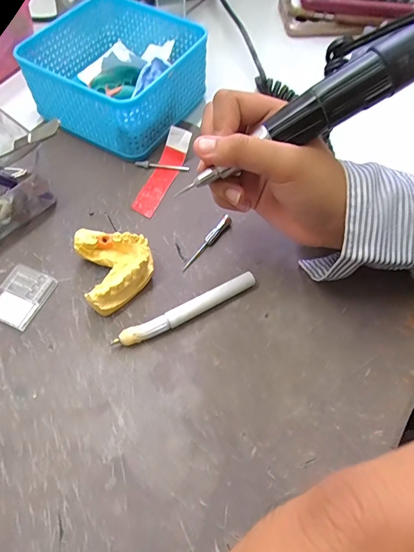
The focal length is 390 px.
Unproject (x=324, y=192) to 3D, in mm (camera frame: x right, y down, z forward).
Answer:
(70, -50, 234)

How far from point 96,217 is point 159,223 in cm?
5.3

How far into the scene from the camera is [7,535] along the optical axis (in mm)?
222

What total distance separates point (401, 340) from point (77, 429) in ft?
0.76

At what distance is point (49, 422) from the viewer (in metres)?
0.25

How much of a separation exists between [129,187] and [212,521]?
261 mm

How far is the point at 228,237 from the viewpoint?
0.32m

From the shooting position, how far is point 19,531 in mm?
223

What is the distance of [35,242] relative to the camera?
318 mm

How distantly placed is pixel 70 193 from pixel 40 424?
0.19 meters

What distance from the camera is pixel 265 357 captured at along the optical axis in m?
0.28

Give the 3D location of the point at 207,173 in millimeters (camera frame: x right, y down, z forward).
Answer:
(0, -64, 245)

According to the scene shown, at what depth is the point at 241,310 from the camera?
0.963 ft

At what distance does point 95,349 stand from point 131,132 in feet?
0.60

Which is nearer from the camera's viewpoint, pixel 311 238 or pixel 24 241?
pixel 311 238

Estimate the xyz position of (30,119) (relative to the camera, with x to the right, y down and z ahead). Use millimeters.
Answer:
(-171, -152, 381)

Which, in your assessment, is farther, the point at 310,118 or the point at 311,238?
the point at 311,238

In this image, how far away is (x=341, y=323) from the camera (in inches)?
11.38

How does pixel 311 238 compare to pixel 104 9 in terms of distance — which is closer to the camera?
pixel 311 238

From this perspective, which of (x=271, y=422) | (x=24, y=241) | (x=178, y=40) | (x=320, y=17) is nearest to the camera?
(x=271, y=422)

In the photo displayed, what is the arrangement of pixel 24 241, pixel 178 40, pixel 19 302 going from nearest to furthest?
pixel 19 302 → pixel 24 241 → pixel 178 40

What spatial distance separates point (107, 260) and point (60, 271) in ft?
0.13

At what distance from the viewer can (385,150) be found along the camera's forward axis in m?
0.90
